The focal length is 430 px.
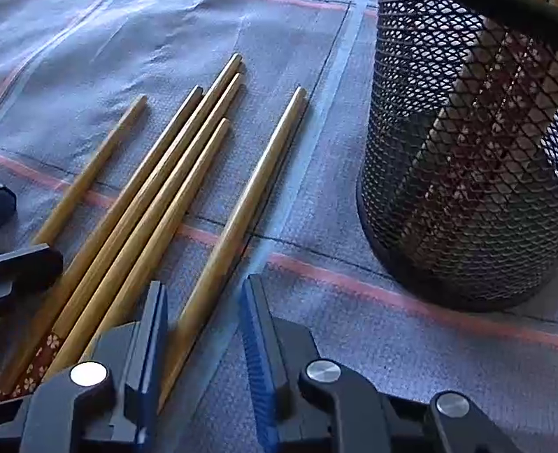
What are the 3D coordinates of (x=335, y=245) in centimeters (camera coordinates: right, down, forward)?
(1.8, 0.6, 13.3)

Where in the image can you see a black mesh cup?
(512,160)

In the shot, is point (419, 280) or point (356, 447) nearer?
point (356, 447)

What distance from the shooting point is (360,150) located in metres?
0.151

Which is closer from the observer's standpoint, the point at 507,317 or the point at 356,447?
the point at 356,447

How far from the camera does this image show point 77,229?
0.462 feet

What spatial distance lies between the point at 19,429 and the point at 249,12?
208 mm

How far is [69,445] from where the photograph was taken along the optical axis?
0.054m

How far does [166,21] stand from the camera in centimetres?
20.4

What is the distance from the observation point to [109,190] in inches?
5.86

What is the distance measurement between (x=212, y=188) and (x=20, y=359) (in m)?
0.086

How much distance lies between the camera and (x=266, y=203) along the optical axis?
5.59 inches

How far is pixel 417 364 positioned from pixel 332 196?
0.061 m

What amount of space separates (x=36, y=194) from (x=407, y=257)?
13.7 cm

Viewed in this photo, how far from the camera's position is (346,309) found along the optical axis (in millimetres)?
122

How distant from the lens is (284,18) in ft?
0.646

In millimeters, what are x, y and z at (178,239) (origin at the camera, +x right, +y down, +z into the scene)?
(-33, 4, 137)

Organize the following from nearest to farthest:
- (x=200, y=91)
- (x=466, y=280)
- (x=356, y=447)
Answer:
(x=356, y=447) < (x=466, y=280) < (x=200, y=91)
